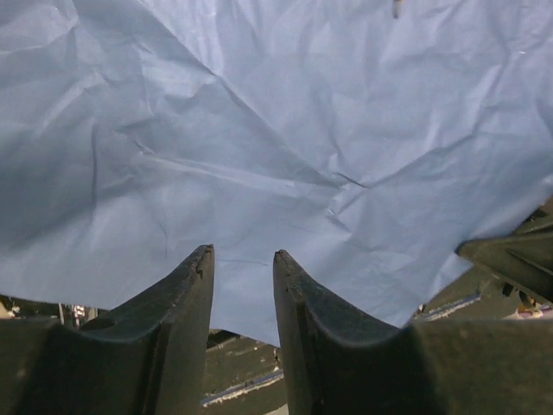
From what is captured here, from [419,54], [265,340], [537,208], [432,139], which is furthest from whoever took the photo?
[537,208]

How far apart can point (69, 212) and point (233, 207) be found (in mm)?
87

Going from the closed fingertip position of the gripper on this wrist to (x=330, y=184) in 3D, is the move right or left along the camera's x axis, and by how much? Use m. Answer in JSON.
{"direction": "right", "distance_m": 0.048}

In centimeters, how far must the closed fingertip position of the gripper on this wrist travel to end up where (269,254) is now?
10.2

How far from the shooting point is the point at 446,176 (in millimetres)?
294

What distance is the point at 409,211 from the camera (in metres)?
0.296

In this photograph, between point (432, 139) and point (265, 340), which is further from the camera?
point (265, 340)

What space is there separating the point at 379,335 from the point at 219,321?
21.0cm

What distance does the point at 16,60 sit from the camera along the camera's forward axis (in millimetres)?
133

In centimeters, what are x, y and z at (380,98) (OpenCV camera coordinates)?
(6.0, -6.4, 22.4)

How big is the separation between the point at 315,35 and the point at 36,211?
158 millimetres

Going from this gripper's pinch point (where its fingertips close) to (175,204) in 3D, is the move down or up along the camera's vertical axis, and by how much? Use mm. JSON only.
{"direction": "up", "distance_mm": 21}

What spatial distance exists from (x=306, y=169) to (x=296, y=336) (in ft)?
0.502

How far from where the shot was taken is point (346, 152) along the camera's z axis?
0.764 ft

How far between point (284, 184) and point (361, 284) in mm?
136

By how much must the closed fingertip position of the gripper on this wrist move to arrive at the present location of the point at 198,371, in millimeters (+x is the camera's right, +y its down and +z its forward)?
(-9, 29, -40)

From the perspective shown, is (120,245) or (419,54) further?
(419,54)

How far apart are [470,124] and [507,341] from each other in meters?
0.274

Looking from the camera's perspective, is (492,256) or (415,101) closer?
(415,101)

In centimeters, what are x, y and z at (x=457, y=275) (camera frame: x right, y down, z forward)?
(17.4, 6.6, 37.2)

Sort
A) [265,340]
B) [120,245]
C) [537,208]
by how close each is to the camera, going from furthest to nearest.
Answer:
[537,208], [265,340], [120,245]

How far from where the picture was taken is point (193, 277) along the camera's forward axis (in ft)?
0.350

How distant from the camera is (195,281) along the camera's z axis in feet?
0.337

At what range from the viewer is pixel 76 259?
183 millimetres

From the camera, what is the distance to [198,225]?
0.212 metres

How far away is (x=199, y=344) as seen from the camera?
10.9cm

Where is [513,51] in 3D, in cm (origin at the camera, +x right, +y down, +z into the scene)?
(15.3, -10.1, 25.4)
